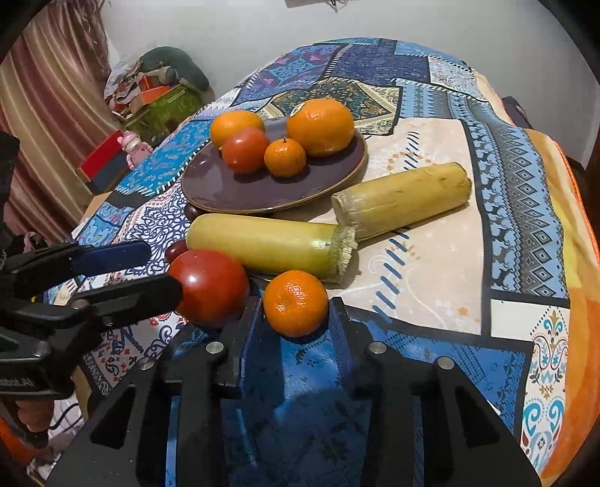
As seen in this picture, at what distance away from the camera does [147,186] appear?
273mm

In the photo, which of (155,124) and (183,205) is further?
(155,124)

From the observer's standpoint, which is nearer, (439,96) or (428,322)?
(428,322)

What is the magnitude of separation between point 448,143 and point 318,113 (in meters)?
0.138

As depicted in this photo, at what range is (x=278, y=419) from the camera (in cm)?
9.3

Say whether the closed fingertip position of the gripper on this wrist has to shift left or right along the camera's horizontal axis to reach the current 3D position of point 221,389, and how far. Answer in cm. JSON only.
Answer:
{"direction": "left", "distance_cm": 2.5}

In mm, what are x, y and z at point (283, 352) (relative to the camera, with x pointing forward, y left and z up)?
(116, 5, -56)

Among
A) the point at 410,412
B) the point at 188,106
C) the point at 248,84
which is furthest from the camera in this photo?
the point at 188,106

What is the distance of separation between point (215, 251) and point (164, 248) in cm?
8.3

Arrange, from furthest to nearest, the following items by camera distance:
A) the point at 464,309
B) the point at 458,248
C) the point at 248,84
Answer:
the point at 248,84
the point at 458,248
the point at 464,309

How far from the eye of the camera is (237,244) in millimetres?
141

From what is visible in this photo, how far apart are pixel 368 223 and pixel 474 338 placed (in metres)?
0.097

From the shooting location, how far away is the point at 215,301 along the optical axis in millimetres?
115

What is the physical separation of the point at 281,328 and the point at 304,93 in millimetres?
393

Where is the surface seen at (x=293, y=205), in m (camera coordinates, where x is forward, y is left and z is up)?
(0.165, -0.001, 0.031)

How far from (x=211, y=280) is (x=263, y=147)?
0.143 m

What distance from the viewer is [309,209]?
0.592 ft

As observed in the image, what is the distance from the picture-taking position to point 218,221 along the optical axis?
15.3cm

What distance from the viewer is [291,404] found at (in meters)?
0.098

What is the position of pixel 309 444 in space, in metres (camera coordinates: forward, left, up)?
(0.080, -0.008, -0.093)

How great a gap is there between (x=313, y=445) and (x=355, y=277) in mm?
99

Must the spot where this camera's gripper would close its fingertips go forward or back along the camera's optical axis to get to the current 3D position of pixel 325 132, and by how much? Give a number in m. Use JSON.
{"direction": "forward", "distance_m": 0.060}

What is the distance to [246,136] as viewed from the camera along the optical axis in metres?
0.197

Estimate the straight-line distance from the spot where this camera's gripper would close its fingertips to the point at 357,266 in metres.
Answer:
0.049

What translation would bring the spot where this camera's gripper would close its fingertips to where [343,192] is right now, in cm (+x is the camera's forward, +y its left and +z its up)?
(1.3, -3.1, 7.2)

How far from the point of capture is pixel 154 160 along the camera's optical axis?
1.138 feet

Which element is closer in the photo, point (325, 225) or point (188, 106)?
point (325, 225)
